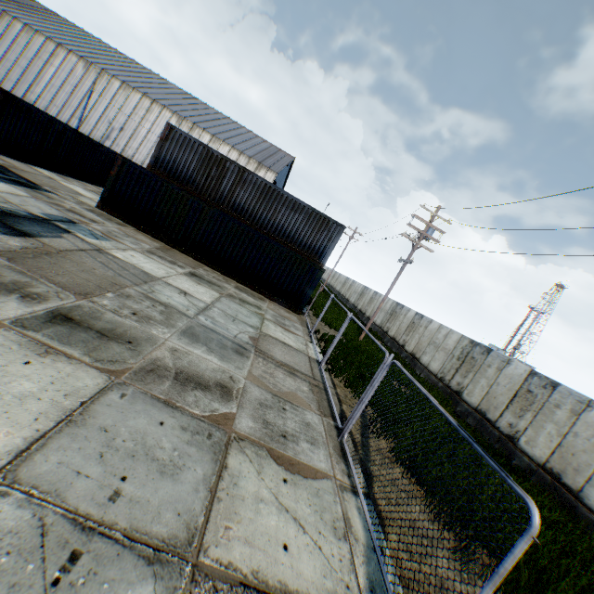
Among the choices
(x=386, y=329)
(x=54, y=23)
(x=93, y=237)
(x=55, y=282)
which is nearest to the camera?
(x=55, y=282)

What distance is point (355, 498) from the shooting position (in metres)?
4.95

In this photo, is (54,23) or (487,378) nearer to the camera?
(487,378)

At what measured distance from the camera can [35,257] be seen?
22.9ft

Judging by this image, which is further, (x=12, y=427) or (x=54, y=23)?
(x=54, y=23)

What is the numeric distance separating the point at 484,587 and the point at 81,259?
33.3 feet

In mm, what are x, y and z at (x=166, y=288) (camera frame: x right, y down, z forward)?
(-4257, -288, 9695)

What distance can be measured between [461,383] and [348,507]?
13444 mm

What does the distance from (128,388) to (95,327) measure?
1.81m

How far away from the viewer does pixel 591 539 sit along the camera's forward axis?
7754mm

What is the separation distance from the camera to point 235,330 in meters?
9.34

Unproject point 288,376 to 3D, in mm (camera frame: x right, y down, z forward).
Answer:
(-243, 2190, 8195)

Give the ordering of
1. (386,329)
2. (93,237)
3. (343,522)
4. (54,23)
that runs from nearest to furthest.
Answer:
(343,522)
(93,237)
(386,329)
(54,23)

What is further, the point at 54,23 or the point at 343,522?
the point at 54,23

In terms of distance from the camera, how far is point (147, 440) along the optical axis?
3.88 metres

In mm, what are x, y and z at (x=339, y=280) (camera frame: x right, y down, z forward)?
(7531, -2897, 52969)

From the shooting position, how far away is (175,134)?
17.5 m

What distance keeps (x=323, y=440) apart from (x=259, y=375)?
2.17 m

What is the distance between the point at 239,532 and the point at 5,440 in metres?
2.64

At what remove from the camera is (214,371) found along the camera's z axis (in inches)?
251

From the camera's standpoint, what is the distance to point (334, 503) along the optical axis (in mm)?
4594

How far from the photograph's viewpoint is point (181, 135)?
17531 mm

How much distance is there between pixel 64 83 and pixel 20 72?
16.6ft
